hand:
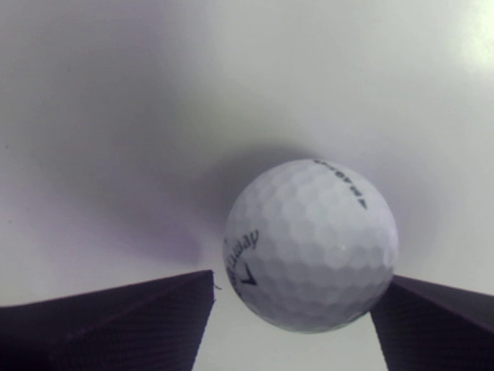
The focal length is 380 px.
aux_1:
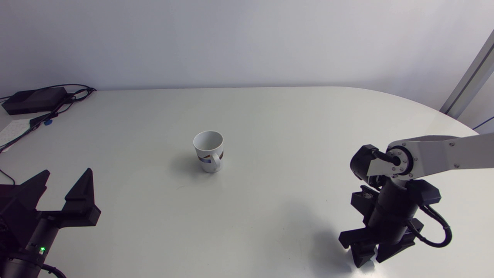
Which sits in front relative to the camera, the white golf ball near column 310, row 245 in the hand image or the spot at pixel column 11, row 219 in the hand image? the white golf ball near column 310, row 245 in the hand image
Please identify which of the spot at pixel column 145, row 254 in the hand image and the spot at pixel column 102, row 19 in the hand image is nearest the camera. the spot at pixel column 102, row 19 in the hand image
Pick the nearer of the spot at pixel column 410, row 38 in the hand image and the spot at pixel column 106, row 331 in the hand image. the spot at pixel column 106, row 331 in the hand image
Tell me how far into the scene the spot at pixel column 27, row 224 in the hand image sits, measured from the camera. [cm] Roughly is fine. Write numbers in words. fourteen centimetres
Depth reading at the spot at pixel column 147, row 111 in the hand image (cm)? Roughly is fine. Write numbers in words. eleven centimetres
